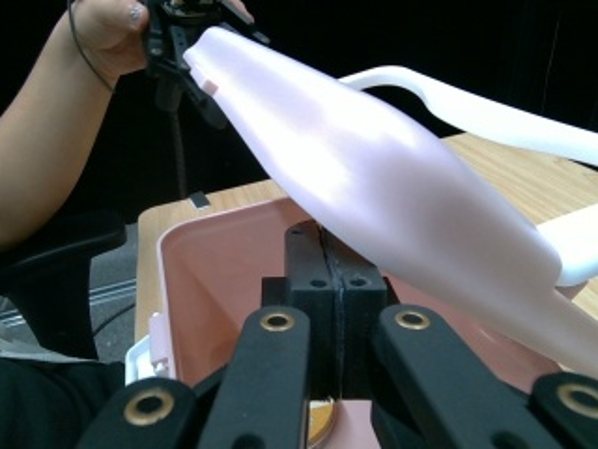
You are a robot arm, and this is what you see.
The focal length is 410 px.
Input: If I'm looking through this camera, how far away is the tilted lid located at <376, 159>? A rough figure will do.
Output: 8 centimeters
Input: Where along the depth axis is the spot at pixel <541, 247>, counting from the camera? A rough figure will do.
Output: 10 centimeters
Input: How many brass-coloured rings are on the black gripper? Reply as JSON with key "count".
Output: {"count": 4}
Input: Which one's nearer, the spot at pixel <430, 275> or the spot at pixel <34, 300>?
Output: the spot at pixel <430, 275>
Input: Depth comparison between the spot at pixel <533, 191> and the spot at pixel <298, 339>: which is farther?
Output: the spot at pixel <533, 191>
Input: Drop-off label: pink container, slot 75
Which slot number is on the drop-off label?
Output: The label gives slot 75.
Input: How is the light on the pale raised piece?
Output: Bright, with glossy highlights
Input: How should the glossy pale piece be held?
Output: Gently, by its edge
